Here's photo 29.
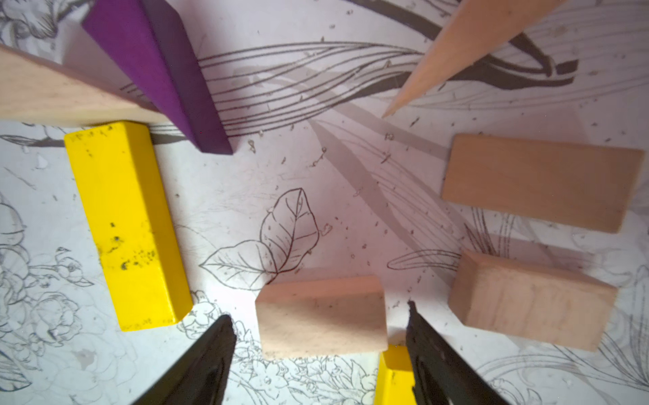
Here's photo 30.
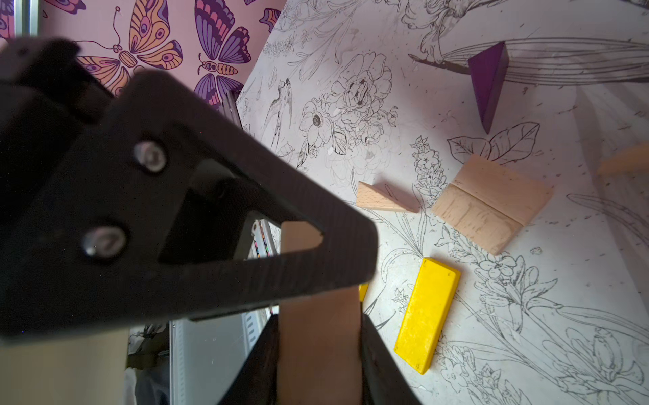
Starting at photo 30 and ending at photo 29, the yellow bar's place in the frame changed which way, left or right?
Left.

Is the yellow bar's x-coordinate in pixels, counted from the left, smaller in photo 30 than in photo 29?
No.

